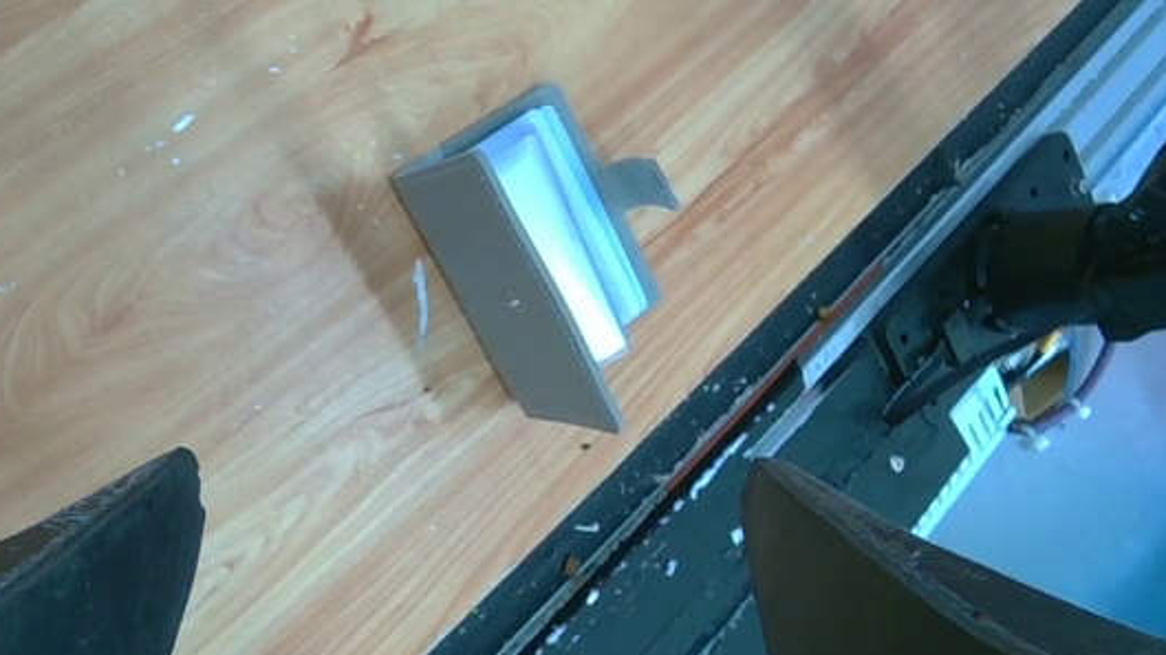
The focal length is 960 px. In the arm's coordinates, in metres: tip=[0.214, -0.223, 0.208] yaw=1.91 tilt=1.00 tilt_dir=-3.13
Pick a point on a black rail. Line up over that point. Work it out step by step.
Black rail: at (675, 574)
Where the gripper would land: (206, 424)
Gap right in the picture ≈ 0.210 m
Gap up in the picture ≈ -0.069 m
Picture right, in the arm's axes = (cos(yaw), sin(yaw)) = (cos(1.91), sin(1.91)) = (-0.333, 0.943)
Picture up, in the arm's axes = (-sin(yaw), cos(yaw)) = (-0.943, -0.333)
Move = gap right × picture right + gap up × picture up = 0.210 × (-0.333, 0.943) + (-0.069) × (-0.943, -0.333) = (-0.005, 0.221) m
Target = tip + move = (0.214, -0.223) + (-0.005, 0.221) = (0.209, -0.002) m
Length of the move = √((-0.005)² + 0.221²) = 0.221 m
Lined up to begin with (within 0.02 m)? 0.221 ≥ 0.02, so no
